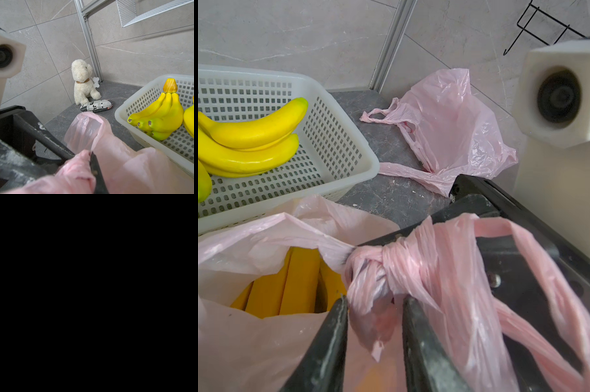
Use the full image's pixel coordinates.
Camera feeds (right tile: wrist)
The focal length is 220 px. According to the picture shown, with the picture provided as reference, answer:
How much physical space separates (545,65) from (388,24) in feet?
2.467

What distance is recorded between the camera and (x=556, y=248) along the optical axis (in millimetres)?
103

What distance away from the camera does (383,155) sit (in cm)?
54.9

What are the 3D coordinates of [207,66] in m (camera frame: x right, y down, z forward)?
(-0.288, -0.188, 0.306)

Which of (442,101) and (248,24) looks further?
(442,101)

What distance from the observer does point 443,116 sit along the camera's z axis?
1.927ft

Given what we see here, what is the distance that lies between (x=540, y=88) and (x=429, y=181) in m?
0.410

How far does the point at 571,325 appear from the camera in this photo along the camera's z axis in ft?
0.242

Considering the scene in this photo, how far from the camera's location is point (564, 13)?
0.493m

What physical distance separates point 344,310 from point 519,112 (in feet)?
0.353

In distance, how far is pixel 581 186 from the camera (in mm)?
98

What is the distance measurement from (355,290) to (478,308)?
45 mm

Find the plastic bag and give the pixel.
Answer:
(216, 339)

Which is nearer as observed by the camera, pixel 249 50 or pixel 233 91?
pixel 233 91

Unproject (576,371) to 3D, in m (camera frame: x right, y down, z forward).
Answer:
(0.055, 0.050, 0.074)

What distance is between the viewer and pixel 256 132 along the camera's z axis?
29.9cm

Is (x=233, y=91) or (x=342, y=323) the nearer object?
(x=342, y=323)

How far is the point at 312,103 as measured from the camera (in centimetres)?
42.2
